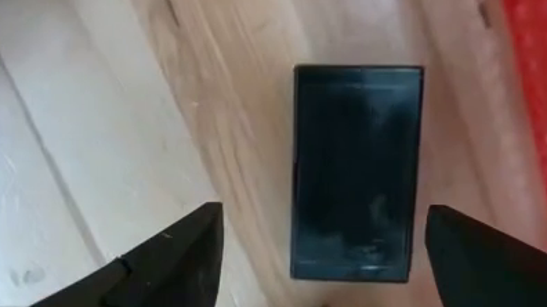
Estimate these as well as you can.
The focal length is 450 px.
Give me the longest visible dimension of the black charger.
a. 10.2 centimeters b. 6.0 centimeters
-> b
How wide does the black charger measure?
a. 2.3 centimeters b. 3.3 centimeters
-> b
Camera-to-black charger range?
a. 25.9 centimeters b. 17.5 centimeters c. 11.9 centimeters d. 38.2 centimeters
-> c
